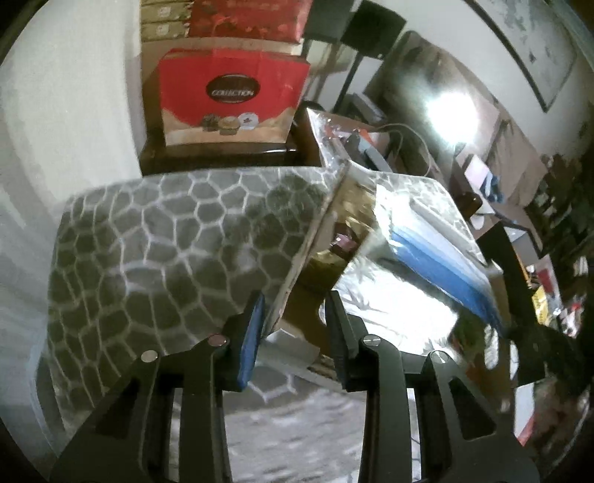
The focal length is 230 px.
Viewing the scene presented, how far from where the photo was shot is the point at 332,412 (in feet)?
0.473

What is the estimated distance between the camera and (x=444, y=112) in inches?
20.64

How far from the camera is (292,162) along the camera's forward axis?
628mm

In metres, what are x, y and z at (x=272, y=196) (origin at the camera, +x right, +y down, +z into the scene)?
(-0.024, -0.046, 0.241)

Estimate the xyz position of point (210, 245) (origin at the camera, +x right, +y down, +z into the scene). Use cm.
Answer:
(-7.5, 0.5, 19.5)

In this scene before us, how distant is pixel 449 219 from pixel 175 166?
61.0 centimetres

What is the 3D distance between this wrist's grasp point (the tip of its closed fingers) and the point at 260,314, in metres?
0.035

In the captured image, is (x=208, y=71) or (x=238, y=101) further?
(x=238, y=101)

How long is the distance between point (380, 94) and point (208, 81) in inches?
32.86

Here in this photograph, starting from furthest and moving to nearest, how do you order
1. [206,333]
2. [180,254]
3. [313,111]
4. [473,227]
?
[473,227] → [313,111] → [180,254] → [206,333]

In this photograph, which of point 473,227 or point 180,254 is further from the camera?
point 473,227

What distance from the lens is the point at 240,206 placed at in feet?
0.734

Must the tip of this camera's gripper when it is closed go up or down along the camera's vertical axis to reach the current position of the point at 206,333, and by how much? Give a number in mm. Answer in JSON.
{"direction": "down", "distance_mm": 37}

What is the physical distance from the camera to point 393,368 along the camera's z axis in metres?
0.060

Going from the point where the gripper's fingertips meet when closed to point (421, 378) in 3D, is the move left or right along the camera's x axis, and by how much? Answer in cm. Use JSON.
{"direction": "right", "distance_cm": 4.5}

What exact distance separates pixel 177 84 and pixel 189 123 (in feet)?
0.378

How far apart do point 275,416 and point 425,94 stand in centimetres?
106.4

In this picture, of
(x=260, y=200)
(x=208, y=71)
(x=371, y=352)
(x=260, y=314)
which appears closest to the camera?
(x=371, y=352)

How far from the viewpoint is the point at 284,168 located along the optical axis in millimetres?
269

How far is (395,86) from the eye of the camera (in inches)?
31.44

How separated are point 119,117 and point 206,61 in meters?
0.203

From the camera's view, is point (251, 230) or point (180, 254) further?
point (251, 230)

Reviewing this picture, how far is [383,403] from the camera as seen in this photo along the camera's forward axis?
0.154ft

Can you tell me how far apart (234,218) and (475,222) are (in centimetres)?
91.0

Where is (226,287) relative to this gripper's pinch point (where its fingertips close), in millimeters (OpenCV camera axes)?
(-56, 5, 50)

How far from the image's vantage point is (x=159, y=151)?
0.476 metres

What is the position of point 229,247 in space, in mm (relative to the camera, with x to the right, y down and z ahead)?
(-58, 7, 199)
